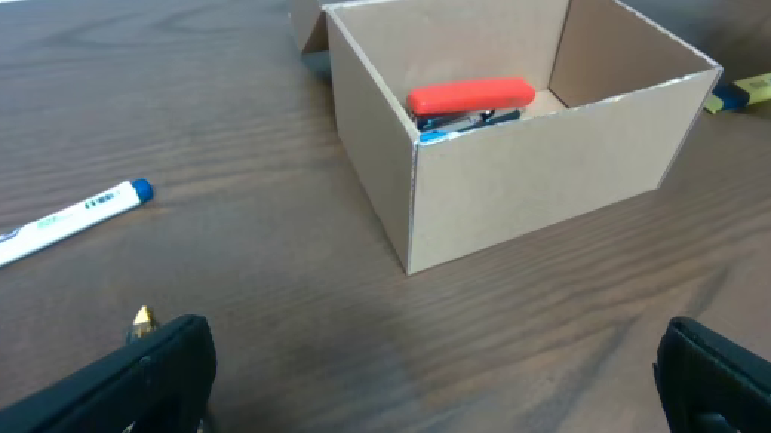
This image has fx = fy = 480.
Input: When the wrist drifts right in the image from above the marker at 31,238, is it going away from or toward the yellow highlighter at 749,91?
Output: toward
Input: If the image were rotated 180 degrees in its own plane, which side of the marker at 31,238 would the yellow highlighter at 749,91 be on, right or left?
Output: left
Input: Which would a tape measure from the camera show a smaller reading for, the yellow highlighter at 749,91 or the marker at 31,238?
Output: the marker
